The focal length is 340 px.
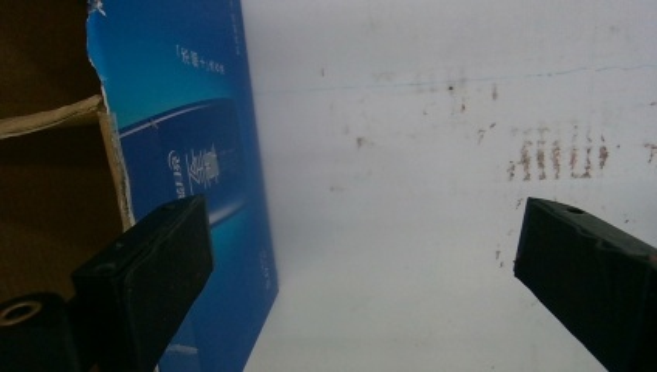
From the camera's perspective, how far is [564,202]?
0.846 feet

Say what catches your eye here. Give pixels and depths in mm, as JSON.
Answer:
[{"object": "box wall", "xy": [200, 155], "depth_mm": 159}]

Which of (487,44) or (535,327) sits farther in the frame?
(535,327)

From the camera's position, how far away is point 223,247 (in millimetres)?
179

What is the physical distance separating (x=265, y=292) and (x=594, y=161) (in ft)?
0.868

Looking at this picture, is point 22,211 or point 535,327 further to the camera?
point 535,327

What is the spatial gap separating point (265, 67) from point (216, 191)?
118 millimetres

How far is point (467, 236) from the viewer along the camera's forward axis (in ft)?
0.884

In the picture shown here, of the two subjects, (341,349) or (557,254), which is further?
(341,349)

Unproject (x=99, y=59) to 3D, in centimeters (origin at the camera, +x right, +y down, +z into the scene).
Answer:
(-6.6, -3.7, 9.6)

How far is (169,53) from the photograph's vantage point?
0.444ft

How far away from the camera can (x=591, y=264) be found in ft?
0.223

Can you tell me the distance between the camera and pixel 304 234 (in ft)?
0.912

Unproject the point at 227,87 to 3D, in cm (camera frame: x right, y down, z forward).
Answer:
(-6.0, -5.9, 19.9)

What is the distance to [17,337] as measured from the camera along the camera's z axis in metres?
0.048

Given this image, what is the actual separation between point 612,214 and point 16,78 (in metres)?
0.398

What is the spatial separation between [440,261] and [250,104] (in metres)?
0.195

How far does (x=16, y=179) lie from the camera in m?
0.164
